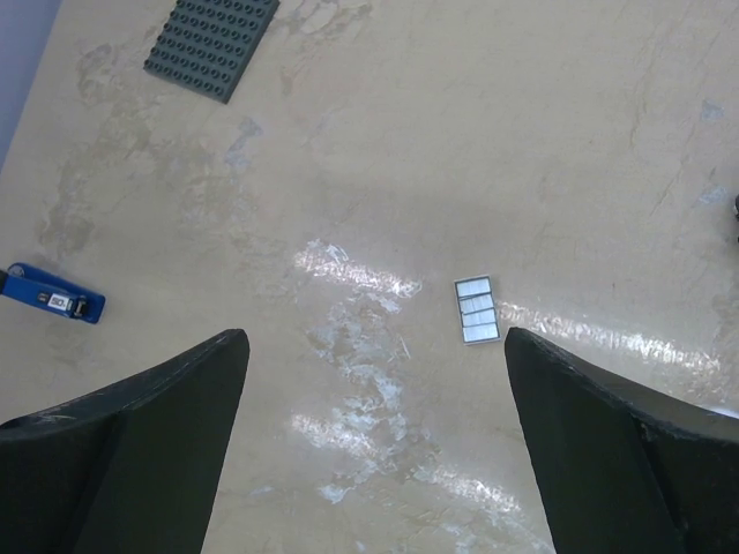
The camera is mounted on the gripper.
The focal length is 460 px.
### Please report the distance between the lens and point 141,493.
84 mm

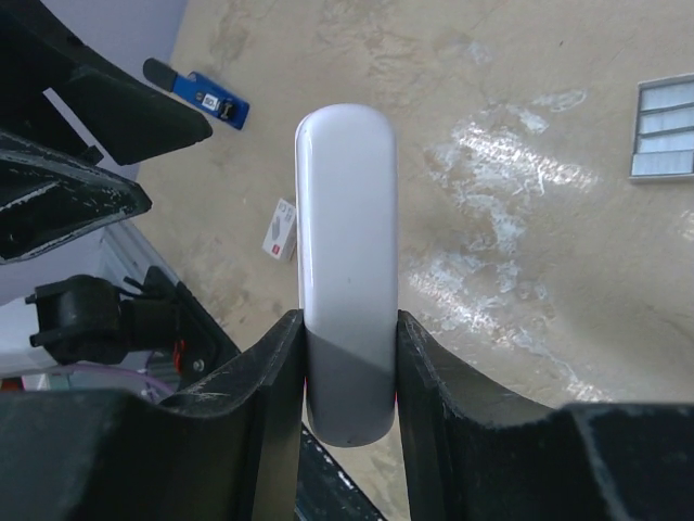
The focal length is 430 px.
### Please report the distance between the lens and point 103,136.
235 mm

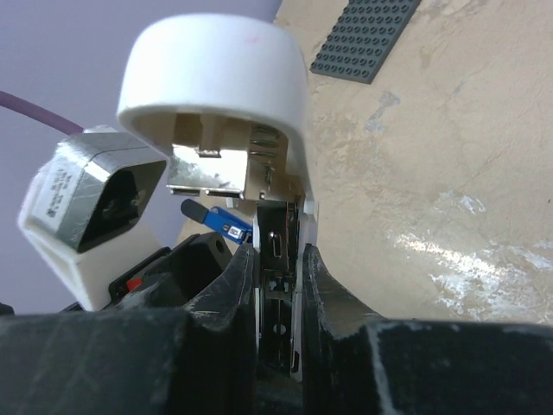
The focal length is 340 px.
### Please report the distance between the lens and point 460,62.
368 mm

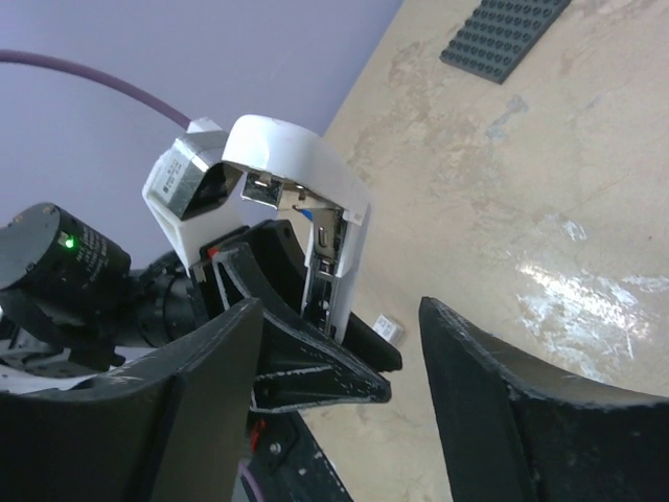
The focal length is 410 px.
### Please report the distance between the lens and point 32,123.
563 mm

